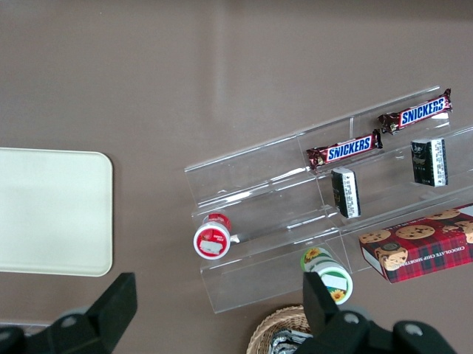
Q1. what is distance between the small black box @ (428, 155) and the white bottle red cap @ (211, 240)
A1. About 13.4 inches.

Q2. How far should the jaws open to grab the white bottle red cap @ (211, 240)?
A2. About 2.1 inches.

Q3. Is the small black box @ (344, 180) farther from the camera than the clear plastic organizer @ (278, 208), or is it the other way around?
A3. The clear plastic organizer.

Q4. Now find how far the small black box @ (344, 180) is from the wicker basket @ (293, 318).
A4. About 13.1 inches.

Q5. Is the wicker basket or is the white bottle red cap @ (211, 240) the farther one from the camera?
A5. The wicker basket.

